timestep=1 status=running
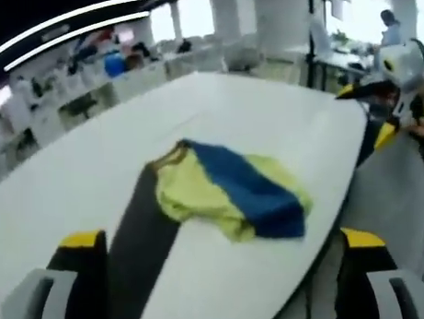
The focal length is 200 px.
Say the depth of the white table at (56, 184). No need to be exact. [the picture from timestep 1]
The distance between the lens and the white table at (56, 184) is 52 cm.
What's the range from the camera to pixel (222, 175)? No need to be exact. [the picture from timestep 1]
As far as I can tell, pixel (222, 175) is 44 cm from the camera.
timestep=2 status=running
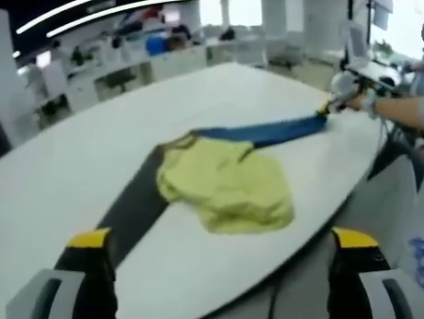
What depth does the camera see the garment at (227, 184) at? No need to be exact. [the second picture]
As far as I can tell, the garment at (227, 184) is 43 cm from the camera.
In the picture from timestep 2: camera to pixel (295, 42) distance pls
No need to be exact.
The estimated depth of pixel (295, 42) from the camera is 295 cm.
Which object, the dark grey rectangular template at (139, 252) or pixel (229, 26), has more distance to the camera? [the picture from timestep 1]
Between the dark grey rectangular template at (139, 252) and pixel (229, 26), the object deeper in the scene is pixel (229, 26).
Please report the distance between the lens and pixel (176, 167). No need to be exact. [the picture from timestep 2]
The camera sees pixel (176, 167) at a depth of 49 cm.
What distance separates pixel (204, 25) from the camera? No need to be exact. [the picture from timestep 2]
Pixel (204, 25) sits 476 cm from the camera.
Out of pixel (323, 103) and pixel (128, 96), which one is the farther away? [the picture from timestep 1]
Comparing pixel (323, 103) with pixel (128, 96), the object at greater depth is pixel (128, 96).
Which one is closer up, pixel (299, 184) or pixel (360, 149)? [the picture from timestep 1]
In the comparison between pixel (299, 184) and pixel (360, 149), the closer to the camera is pixel (299, 184).
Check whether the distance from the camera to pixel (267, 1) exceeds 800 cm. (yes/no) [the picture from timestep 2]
No
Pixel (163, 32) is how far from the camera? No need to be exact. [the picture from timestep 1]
The depth of pixel (163, 32) is 463 cm.
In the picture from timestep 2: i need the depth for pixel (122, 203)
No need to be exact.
The z-distance from the camera to pixel (122, 203) is 42 cm.
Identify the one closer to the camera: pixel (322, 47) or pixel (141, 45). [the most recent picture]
Between pixel (141, 45) and pixel (322, 47), the nearer to the camera turns out to be pixel (141, 45).
